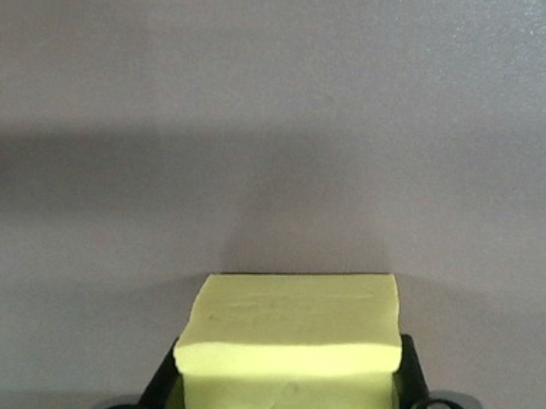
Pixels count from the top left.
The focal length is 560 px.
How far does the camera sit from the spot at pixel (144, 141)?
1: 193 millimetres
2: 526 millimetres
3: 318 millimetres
1
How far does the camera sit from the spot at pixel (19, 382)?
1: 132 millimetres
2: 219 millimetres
2
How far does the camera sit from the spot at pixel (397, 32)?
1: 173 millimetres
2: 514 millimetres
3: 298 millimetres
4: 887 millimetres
1
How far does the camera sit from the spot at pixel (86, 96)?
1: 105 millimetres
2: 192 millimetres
2
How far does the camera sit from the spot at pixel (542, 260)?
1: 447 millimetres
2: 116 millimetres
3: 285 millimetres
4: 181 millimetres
4
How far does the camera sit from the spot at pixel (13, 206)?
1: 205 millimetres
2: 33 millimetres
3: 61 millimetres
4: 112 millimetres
1
